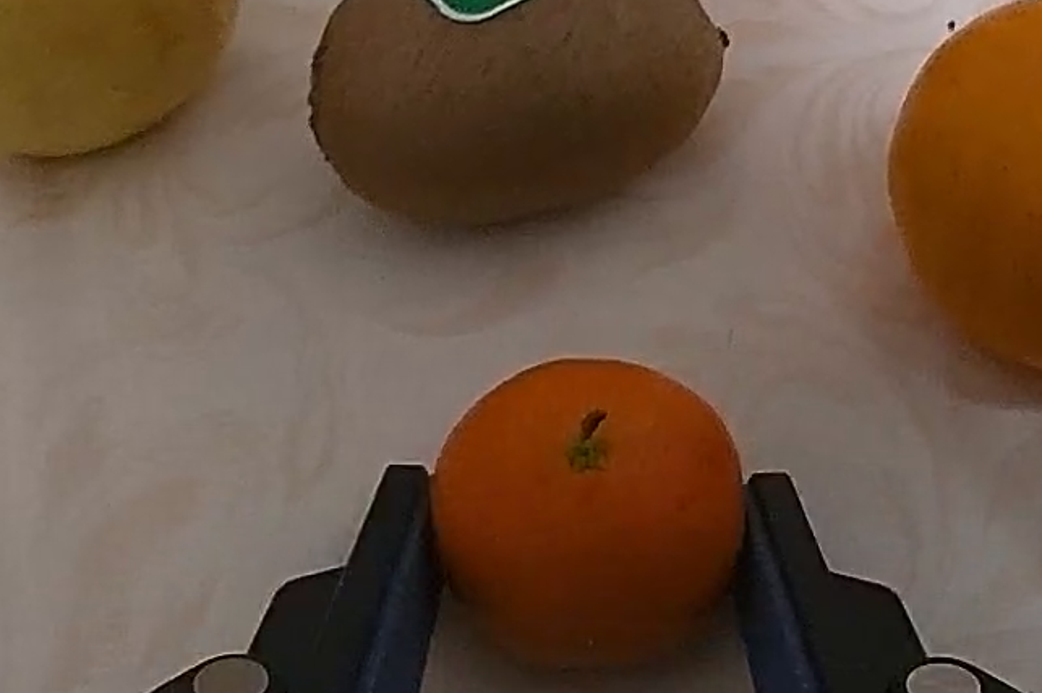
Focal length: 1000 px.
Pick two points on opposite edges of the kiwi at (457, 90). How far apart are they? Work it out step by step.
Actual size ≈ 6.1 cm
Edge pixels: (311, 131), (709, 20)
Apparent size = √((709 − 311)² + (131 − 20)²) = 413 px
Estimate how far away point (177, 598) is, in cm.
11.8
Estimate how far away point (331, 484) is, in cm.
12.8
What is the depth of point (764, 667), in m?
0.097
